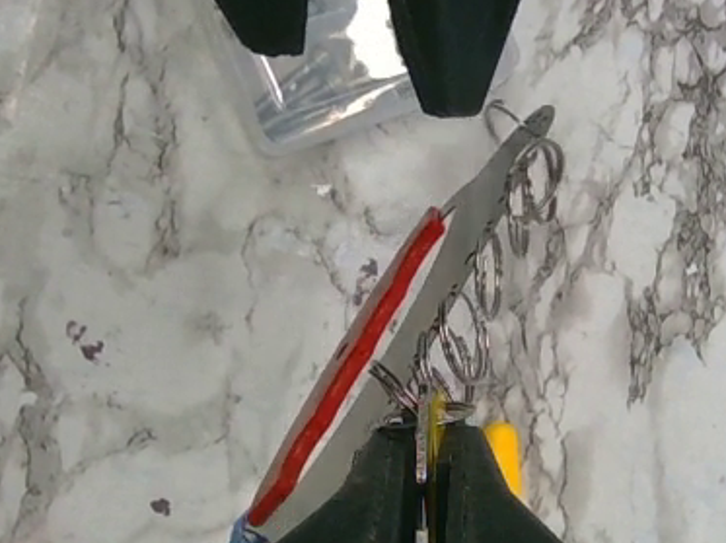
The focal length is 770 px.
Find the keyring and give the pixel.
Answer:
[487,275]

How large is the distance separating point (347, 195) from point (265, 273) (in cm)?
5.7

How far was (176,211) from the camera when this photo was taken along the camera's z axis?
1.243ft

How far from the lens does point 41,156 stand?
0.369 meters

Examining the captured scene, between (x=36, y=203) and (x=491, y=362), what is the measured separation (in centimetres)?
23.1

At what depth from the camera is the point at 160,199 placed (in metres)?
0.378

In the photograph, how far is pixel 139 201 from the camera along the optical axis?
37.6cm

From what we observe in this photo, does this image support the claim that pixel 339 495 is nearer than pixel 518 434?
Yes

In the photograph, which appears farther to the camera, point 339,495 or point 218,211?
point 218,211

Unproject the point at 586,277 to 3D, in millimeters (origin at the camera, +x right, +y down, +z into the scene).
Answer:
(127, 3, 423)

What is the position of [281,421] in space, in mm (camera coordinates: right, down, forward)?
(-40, 74, 380)

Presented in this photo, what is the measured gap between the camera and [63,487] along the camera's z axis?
358 mm

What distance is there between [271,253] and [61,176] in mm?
98

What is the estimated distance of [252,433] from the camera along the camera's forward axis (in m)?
0.377

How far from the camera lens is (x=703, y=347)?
0.437 metres

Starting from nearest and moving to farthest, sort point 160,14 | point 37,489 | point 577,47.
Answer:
point 37,489 < point 160,14 < point 577,47

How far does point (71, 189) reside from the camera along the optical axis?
1.214 ft

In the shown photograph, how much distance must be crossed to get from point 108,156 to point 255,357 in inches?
4.49
